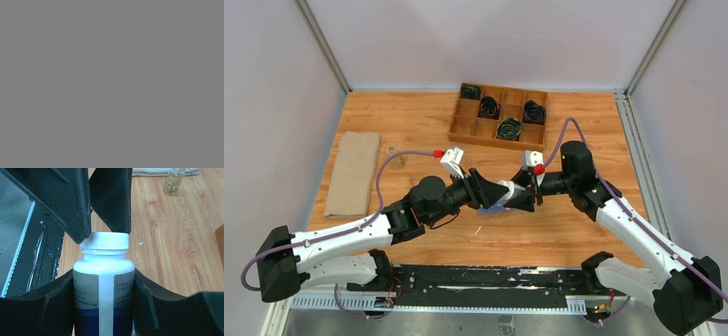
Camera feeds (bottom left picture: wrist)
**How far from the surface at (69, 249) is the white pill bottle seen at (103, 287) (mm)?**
315 mm

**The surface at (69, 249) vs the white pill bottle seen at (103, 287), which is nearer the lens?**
the white pill bottle seen at (103, 287)

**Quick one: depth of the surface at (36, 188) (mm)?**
90 mm

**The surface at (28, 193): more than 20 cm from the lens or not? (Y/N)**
N

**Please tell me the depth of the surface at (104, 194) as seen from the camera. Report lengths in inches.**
5.5 in

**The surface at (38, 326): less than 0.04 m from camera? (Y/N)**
N

